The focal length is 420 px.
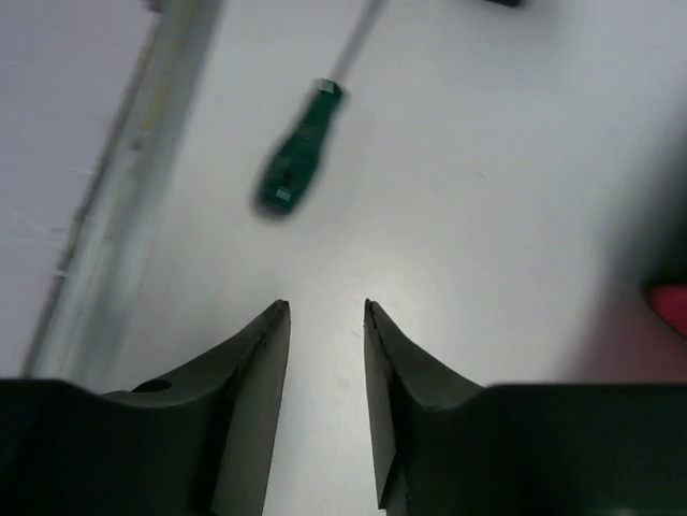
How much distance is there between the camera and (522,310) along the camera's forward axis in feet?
0.93

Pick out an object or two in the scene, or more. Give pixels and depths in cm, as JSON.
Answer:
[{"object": "metal rail", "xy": [119, 204], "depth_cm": 25.0}]

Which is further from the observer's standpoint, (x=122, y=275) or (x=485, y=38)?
(x=485, y=38)

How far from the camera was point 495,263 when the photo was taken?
28.5 centimetres

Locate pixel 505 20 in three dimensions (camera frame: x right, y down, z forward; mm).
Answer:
(128, -193, 329)

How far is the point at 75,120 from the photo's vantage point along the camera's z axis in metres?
0.25

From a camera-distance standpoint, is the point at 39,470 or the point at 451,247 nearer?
the point at 39,470

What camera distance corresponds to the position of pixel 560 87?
12.80 inches

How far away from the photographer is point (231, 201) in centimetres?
26.2

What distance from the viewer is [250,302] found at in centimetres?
25.2

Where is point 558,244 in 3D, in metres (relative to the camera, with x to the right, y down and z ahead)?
(0.153, -0.014, 0.297)

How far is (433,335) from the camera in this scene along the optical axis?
0.27 m

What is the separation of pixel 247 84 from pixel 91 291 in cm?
16.3

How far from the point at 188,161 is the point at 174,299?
8.7 centimetres

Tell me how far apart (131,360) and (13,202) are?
0.365 feet

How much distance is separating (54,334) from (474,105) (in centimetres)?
31.0

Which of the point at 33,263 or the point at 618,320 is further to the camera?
the point at 618,320

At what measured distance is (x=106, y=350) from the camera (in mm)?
232
